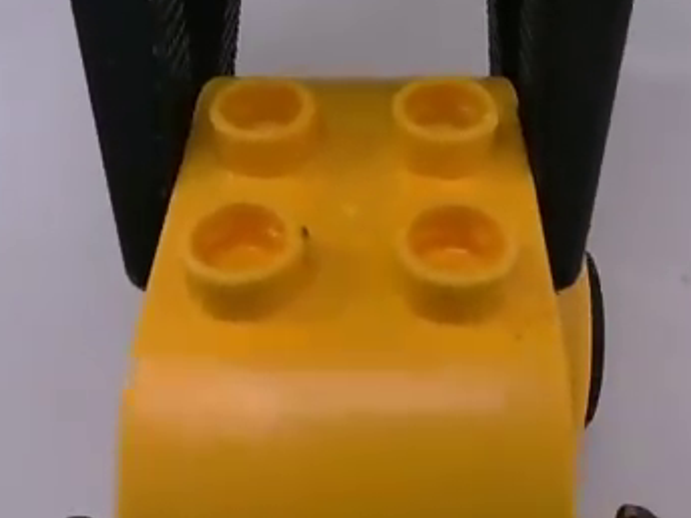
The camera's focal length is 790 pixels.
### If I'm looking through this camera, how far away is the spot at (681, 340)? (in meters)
0.130 meters.

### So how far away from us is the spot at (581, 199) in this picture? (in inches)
3.0 inches.

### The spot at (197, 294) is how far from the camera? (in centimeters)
6.2 centimeters.

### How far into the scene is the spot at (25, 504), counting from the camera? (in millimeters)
116 millimeters.

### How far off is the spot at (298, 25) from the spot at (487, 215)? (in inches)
5.4 inches.

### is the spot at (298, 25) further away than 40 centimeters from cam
No.

